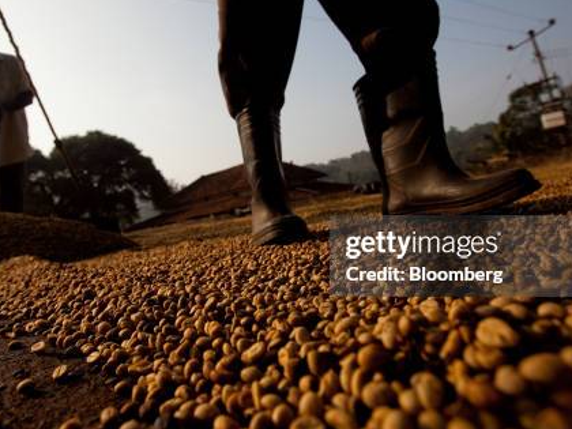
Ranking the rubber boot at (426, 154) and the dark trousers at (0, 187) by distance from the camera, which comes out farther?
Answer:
dark trousers
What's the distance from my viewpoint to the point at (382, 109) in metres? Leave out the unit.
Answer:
1.127
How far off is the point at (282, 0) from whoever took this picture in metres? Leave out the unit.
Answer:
1.186
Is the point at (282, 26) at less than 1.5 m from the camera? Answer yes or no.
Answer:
yes
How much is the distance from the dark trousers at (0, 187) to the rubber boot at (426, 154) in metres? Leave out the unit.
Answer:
2.478
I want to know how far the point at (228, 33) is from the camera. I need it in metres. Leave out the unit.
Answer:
1.177
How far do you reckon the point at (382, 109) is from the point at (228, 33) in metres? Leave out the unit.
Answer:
0.427
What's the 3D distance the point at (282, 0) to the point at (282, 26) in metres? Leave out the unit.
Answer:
0.064
